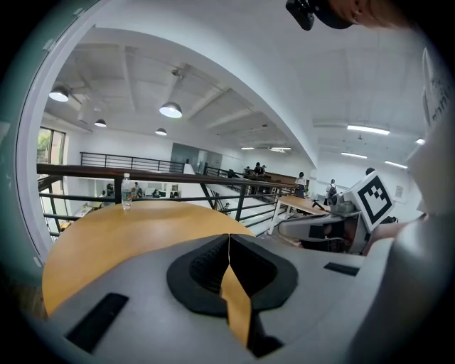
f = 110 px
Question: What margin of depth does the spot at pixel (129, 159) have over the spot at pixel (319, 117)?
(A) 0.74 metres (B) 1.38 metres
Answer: B

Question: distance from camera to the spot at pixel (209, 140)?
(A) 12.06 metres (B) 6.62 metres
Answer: B

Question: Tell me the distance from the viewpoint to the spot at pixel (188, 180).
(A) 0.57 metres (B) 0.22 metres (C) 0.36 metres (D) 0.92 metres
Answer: D

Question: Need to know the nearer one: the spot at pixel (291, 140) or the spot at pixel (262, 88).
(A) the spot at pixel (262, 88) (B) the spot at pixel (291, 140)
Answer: A

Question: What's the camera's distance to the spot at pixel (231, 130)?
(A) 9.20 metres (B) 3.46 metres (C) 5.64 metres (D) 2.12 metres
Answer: C

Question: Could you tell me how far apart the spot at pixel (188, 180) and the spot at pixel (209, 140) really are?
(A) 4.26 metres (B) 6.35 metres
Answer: B

